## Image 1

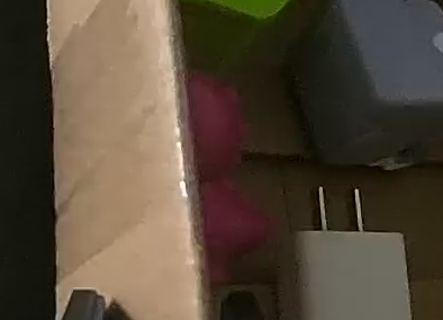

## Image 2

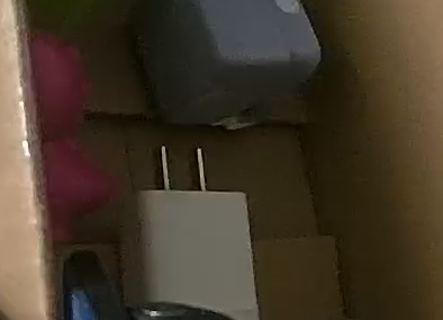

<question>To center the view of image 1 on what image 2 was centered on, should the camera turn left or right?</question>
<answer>right</answer>
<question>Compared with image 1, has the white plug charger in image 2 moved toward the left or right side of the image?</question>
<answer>left</answer>
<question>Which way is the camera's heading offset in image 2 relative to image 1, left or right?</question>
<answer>right</answer>
